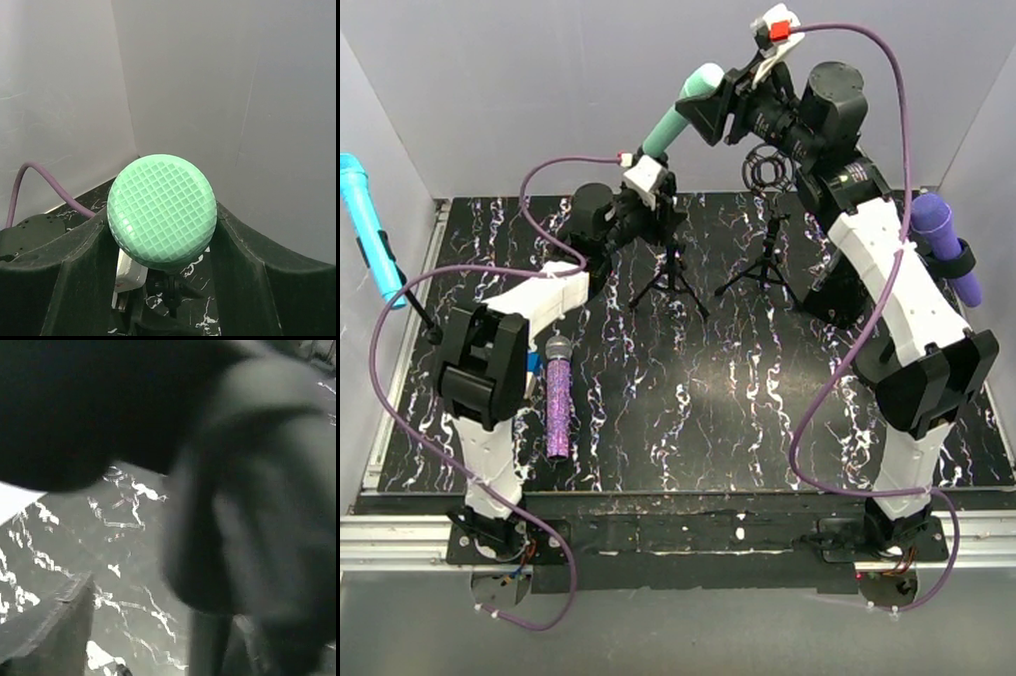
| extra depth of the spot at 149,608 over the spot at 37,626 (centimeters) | 27.6 |
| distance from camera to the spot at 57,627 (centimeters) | 9.2 |
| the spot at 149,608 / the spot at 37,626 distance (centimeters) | 28.3 |
